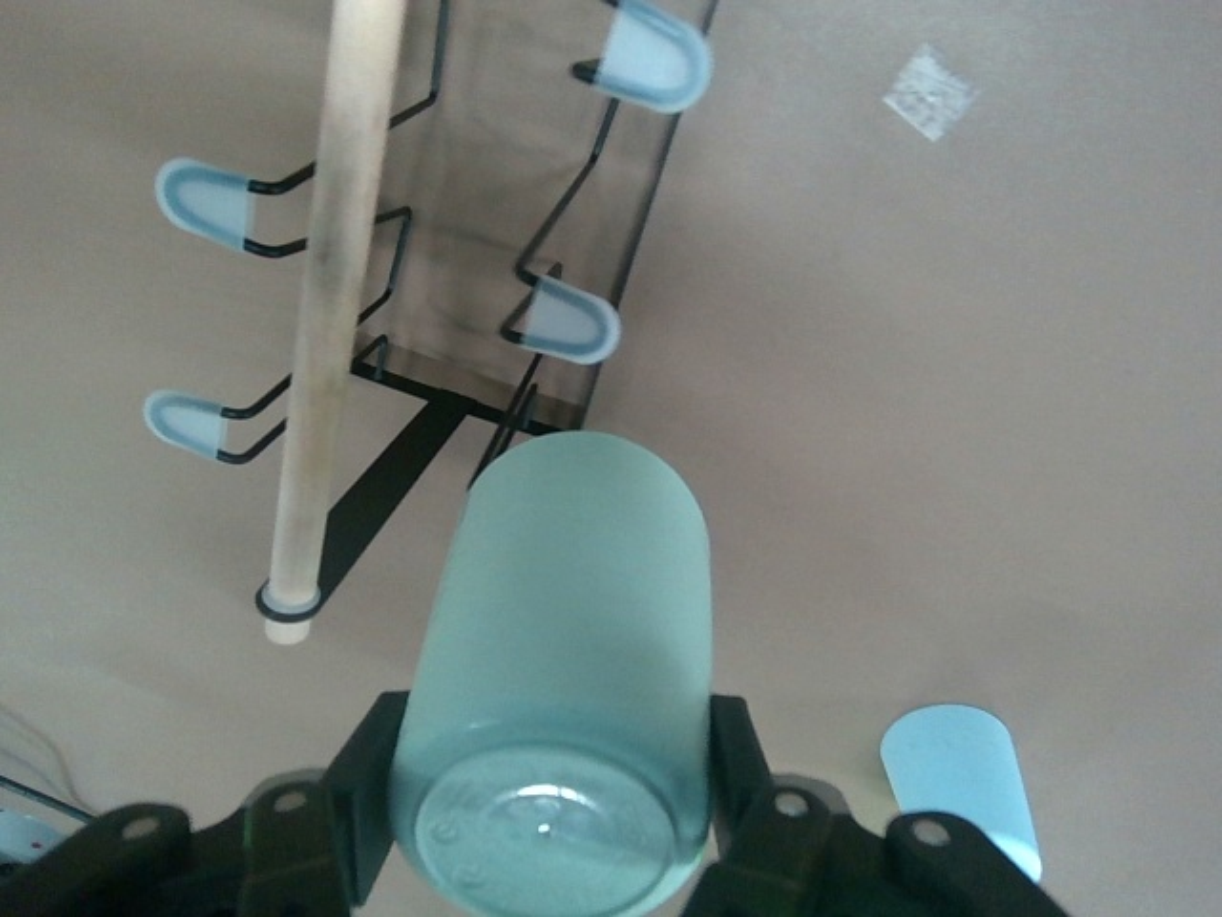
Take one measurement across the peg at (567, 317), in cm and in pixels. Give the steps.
Actual size ≈ 2.0 cm
Edges: (551, 356), (580, 289)
Size in the image = √((580 - 551)² + (356 - 289)²) = 73 px
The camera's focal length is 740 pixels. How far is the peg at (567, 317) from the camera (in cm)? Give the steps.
Depth = focal length × actual size / size in the image = 740 × 2.0 / 73 = 20.3 cm
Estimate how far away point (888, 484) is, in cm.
37.4
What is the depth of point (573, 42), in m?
0.299
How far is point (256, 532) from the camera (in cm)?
44.2
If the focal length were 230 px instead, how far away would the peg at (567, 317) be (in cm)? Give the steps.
Depth = focal length × actual size / size in the image = 230 × 2.0 / 73 = 6.3 cm
